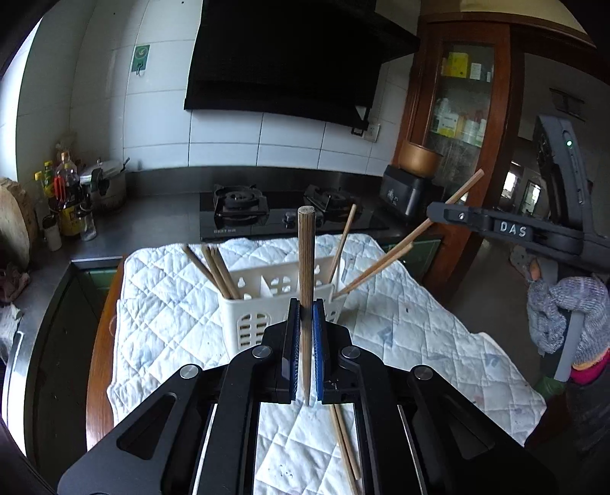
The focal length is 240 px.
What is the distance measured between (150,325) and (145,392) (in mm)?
138

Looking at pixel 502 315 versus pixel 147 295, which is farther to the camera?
pixel 502 315

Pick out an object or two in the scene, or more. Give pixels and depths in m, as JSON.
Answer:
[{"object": "quilted cloth", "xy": [171, 304], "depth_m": 0.394}, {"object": "white holder", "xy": [244, 300], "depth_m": 0.256}, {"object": "chopstick", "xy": [305, 262], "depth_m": 0.114}]

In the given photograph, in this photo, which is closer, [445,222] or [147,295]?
[445,222]

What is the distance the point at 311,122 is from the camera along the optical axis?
3.461 feet

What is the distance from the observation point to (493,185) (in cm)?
85.5

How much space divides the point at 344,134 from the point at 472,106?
761 millimetres

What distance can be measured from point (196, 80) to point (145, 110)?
272mm

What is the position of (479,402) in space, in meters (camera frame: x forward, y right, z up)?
(0.274, 0.321, -0.292)

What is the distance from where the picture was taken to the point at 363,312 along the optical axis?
475mm

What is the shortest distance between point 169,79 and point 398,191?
117.6 centimetres

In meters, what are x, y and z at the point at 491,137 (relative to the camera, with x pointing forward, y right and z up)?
(0.760, 0.863, 0.512)

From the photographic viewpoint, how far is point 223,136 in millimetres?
933

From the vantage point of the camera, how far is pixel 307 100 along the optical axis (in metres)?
0.93

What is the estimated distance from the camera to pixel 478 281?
2.08 metres

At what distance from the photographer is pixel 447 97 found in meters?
0.97

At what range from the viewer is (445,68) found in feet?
2.95

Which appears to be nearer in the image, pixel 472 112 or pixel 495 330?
pixel 472 112
